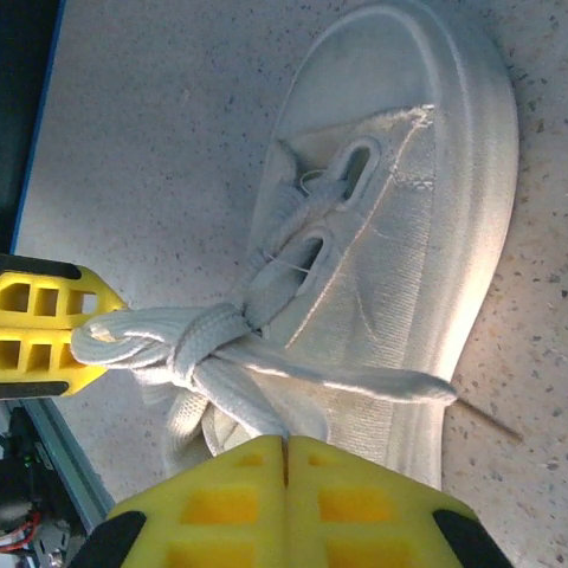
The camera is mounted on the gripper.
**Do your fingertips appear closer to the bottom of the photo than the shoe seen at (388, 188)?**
yes

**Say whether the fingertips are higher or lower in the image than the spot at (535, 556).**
higher

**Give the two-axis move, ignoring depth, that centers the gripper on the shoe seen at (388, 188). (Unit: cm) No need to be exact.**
3 right and 4 up

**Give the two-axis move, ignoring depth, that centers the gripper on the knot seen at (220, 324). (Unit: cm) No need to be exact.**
2 left and 1 up

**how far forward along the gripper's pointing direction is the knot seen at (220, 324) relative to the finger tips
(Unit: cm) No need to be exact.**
4

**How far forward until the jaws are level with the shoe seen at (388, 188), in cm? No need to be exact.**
7

